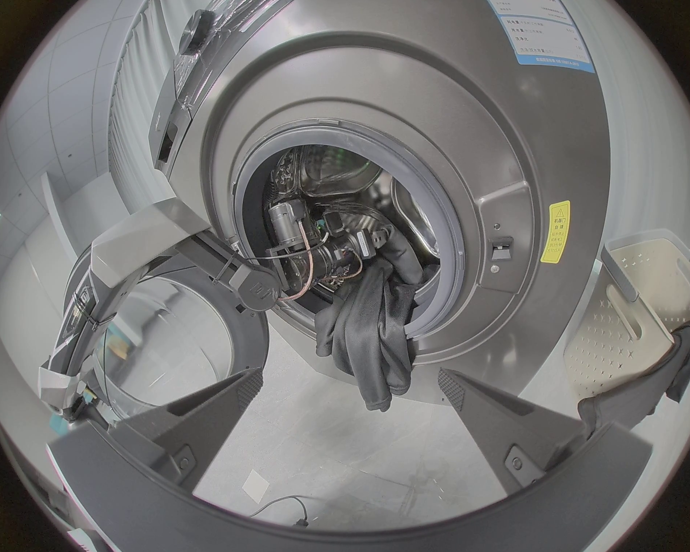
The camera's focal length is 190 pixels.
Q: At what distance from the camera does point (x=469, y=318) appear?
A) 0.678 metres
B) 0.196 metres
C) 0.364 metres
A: B
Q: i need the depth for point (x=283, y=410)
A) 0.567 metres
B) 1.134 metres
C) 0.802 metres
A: A
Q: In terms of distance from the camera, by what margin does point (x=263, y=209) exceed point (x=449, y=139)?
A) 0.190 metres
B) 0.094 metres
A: A
